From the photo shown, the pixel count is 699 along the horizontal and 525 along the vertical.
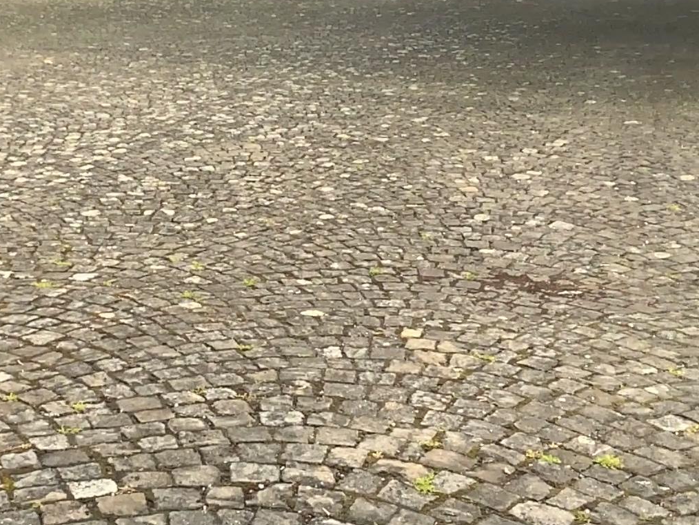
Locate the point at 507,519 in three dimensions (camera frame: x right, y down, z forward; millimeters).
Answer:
(316, 517, 2280)

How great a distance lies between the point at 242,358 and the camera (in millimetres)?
3186

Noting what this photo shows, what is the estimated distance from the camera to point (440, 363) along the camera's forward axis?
127 inches

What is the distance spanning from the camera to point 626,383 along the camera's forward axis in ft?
10.3

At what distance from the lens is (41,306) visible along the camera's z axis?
359cm

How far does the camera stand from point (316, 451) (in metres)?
2.55

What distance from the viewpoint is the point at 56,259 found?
4169mm

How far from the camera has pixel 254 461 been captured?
247cm

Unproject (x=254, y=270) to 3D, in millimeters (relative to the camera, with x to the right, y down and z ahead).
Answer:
(-363, 30, 4152)

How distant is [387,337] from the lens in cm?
345

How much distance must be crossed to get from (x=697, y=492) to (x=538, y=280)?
71.3 inches

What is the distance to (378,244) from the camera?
4.61 metres

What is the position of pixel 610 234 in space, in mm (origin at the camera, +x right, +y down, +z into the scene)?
(1141, -127, 4946)
